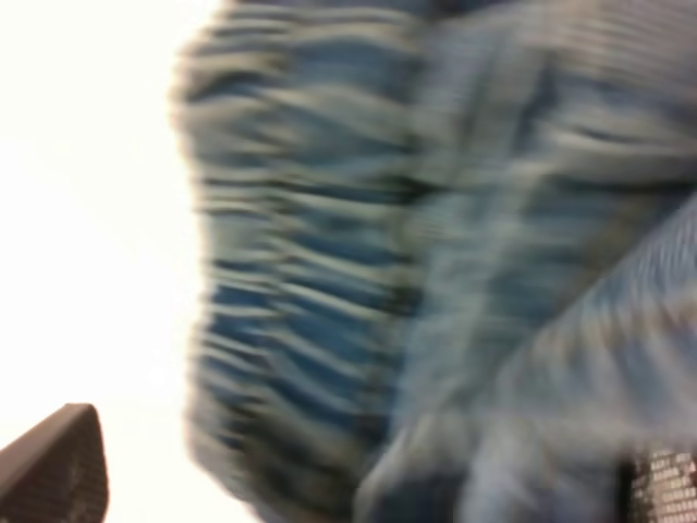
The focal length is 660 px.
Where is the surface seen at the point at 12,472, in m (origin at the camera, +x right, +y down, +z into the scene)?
(-0.042, 0.026, 0.082)

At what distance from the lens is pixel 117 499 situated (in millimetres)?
225

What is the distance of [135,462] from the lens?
0.21 metres

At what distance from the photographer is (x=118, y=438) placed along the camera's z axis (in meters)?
0.21

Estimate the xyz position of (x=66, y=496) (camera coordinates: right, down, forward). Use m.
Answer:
(-0.039, 0.032, 0.093)

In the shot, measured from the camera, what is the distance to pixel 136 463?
21.4 cm

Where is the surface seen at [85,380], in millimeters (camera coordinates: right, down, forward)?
(-84, 37, 211)

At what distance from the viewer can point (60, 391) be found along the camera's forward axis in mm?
218

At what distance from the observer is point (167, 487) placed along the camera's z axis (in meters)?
0.21

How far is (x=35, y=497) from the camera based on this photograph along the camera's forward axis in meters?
0.09

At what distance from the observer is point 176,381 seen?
194mm

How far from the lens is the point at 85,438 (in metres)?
0.10
